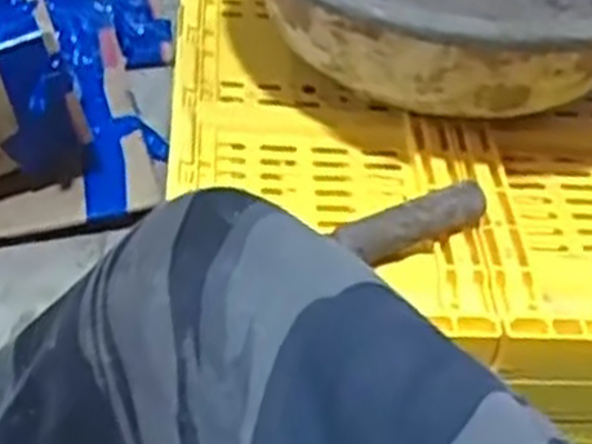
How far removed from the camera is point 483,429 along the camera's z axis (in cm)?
40.5

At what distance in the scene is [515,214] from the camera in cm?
65.3

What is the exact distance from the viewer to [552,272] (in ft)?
2.048

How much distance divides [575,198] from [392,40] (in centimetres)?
17.5

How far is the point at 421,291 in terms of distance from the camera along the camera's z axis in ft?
2.007

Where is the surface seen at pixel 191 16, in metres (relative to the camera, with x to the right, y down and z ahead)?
(-0.079, -0.156, 0.751)

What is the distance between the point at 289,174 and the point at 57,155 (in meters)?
0.375

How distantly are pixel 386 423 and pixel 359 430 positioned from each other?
0.011 metres

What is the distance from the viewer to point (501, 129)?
2.292 ft

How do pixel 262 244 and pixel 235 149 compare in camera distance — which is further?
pixel 235 149

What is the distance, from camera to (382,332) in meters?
0.417

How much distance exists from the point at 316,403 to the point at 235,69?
1.236 feet

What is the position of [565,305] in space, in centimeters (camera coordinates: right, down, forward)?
(16.1, 4.9, 60.5)

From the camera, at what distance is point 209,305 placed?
409 millimetres

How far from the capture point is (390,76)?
64.0cm

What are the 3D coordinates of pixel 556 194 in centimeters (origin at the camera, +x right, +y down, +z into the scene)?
(17.5, -1.9, 67.4)

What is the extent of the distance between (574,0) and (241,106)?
11.42 inches

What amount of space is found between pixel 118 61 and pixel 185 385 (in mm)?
778

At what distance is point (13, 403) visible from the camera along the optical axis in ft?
1.639
